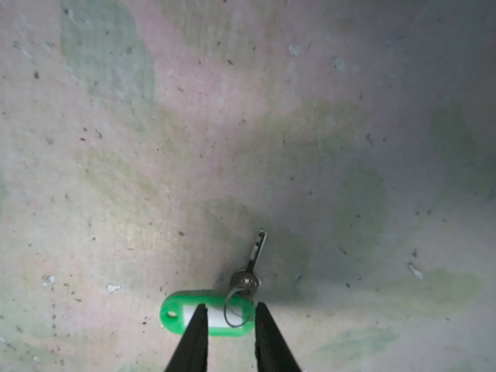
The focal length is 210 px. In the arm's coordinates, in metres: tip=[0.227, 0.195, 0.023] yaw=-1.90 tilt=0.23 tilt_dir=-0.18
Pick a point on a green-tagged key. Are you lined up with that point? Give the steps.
Green-tagged key: at (218, 319)
Going straight down, the gripper lands at: (227, 300)
Offset right in the image ≈ -0.005 m
Offset up in the image ≈ -0.010 m
Image right, in the arm's axes = (cos(yaw), sin(yaw)) = (cos(-1.90), sin(-1.90)) = (-0.323, -0.946)
Image up, in the arm's axes = (-sin(yaw), cos(yaw)) = (0.946, -0.323)
Move = offset right × image right + offset up × image up = -0.005 × (-0.323, -0.946) + (-0.010) × (0.946, -0.323) = (-0.008, 0.008) m
New position = tip + move = (0.227, 0.195) + (-0.008, 0.008) = (0.219, 0.203) m
Length of the move = √((-0.008)² + 0.008²) = 0.011 m
Lined up (within 0.02 m)? 0.011 < 0.02, so yes
